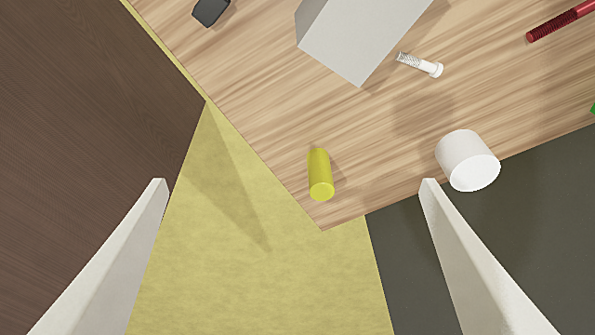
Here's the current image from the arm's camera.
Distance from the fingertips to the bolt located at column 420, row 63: 206 millimetres.
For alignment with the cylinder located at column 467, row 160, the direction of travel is right.
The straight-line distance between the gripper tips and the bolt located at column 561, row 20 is 268 millimetres.
